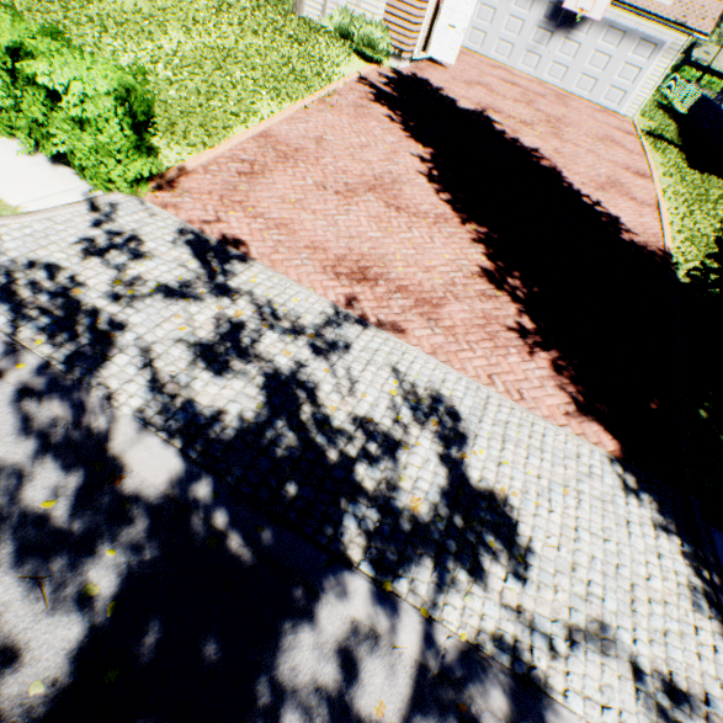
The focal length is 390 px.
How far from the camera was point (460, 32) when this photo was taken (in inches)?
582

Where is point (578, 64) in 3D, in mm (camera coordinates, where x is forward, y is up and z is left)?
(18780, 14191, -10368)

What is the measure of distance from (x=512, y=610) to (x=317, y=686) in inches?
79.3

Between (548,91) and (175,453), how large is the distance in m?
22.7

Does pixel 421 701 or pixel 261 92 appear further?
pixel 261 92

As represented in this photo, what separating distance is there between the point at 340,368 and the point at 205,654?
10.9 ft

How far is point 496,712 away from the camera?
11.0 feet

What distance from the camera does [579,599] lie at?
4.18 metres

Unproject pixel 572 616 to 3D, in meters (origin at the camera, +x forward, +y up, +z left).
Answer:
(4.04, -2.59, -2.14)

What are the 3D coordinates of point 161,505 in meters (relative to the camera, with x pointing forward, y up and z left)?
(3.70, -1.35, 1.87)

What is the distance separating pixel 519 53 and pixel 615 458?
22.0 meters

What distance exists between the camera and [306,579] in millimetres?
3629

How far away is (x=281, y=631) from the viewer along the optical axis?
333cm

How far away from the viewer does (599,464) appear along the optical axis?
5.57 m

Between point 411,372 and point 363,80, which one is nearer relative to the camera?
point 411,372

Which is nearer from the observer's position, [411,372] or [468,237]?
[411,372]

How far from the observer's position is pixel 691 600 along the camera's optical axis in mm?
4507

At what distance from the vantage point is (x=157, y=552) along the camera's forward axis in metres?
3.45

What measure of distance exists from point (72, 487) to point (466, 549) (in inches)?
153

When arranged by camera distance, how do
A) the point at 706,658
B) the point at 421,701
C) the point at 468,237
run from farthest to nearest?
the point at 468,237, the point at 706,658, the point at 421,701

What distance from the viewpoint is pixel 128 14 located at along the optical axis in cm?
1084

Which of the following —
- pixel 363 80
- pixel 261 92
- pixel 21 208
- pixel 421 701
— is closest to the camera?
pixel 421 701

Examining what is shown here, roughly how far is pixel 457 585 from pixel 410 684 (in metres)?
0.95
